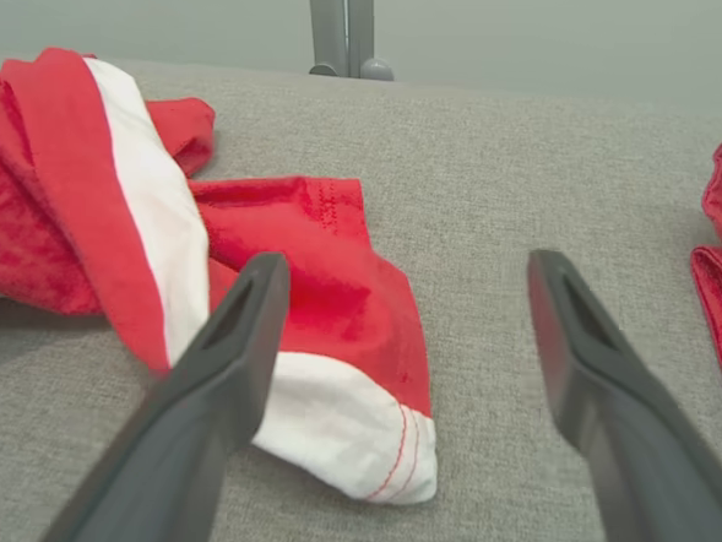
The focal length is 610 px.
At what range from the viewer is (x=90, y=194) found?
7.72 inches

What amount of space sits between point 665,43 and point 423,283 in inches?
18.93

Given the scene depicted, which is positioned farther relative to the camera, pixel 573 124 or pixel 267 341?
pixel 573 124

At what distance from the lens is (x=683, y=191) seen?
0.276m

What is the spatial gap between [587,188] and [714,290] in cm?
7.5

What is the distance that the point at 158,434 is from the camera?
0.075m

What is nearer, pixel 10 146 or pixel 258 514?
pixel 258 514

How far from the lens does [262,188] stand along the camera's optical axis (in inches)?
9.65

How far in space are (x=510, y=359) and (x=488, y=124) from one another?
0.158m

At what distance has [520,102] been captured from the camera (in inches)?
13.30

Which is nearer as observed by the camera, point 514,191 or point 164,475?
point 164,475

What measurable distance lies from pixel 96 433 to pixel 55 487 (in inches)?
0.69

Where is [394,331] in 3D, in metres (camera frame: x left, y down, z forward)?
(-0.010, 0.018, 0.181)

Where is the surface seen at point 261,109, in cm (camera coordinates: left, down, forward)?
(5.3, -8.7, 32.4)

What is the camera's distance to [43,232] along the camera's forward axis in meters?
0.209

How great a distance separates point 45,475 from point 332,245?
10.7cm

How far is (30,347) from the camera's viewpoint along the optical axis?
210 mm

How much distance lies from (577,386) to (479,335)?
0.129 metres

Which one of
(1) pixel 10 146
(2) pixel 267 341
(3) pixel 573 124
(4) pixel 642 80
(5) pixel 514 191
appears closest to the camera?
(2) pixel 267 341

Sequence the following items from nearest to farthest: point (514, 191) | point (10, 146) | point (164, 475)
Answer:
point (164, 475)
point (10, 146)
point (514, 191)

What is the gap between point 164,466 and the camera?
0.072m

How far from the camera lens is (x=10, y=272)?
20.1 cm

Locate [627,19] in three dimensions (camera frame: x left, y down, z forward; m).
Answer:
(-0.255, -0.240, 0.551)
